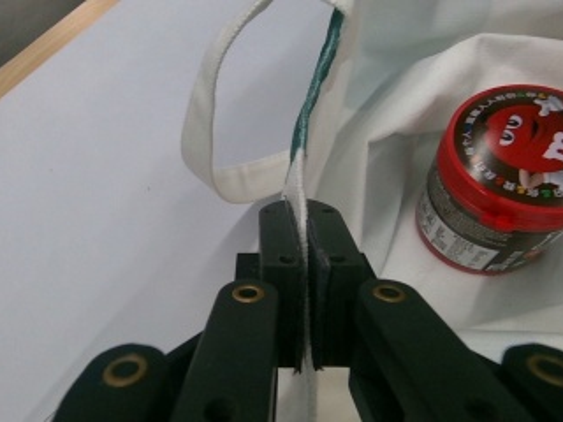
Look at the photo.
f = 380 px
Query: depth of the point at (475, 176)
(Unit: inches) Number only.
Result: 6.1
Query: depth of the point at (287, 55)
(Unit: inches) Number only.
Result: 12.2
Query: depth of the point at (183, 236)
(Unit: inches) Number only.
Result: 9.5
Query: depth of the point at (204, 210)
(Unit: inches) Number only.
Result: 9.8
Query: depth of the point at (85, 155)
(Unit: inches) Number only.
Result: 11.2
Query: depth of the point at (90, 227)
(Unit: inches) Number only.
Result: 10.0
